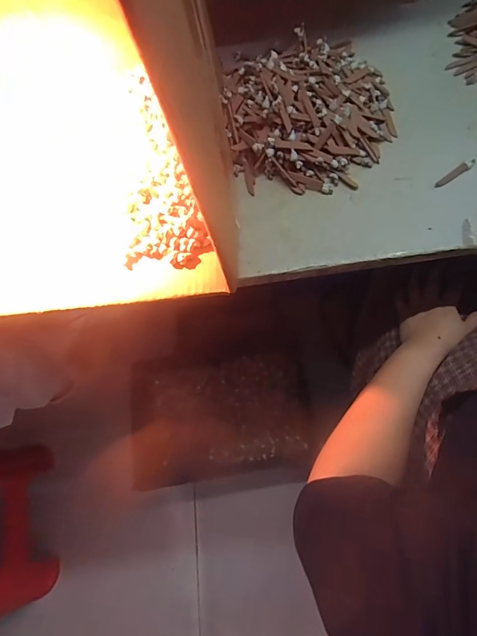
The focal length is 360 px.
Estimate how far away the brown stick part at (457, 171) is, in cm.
43.8
